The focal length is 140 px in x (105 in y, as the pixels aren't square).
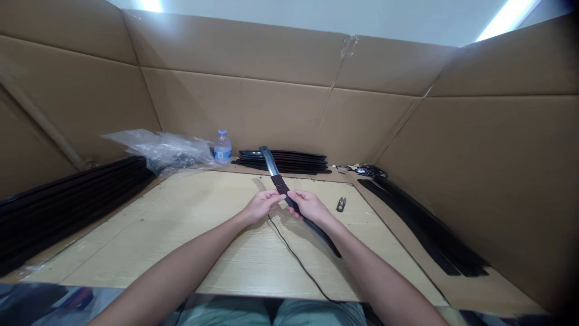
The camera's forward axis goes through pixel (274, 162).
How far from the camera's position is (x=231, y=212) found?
41.7cm

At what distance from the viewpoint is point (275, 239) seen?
1.095ft

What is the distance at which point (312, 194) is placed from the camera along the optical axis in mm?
345

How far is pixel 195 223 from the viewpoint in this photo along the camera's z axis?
36.6 centimetres

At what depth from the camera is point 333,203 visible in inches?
19.02

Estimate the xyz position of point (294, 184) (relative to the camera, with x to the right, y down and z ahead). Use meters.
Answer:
(0.081, 0.115, 0.571)

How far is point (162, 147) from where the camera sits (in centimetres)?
45.7

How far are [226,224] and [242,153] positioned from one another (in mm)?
422

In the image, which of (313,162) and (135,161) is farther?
(313,162)

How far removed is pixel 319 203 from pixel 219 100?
24.76 inches

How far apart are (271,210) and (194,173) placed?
1.295 feet

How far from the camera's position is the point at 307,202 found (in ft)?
1.03

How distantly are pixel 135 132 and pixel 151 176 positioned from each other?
22.2 cm

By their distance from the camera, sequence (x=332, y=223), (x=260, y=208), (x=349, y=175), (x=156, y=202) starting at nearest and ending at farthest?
(x=332, y=223), (x=260, y=208), (x=156, y=202), (x=349, y=175)

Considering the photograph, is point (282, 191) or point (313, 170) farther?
point (313, 170)

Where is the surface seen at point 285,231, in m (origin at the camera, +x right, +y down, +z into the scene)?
(0.028, 0.231, 0.363)

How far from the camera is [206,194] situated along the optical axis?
47.1 cm

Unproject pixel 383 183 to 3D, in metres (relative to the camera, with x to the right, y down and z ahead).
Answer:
(0.466, 0.121, 0.611)

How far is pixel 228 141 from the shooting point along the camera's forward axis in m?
0.62

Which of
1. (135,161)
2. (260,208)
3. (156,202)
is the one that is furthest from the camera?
(135,161)

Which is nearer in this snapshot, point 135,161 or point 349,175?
point 135,161

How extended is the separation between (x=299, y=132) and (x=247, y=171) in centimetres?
33.1

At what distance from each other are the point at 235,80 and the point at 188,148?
376mm
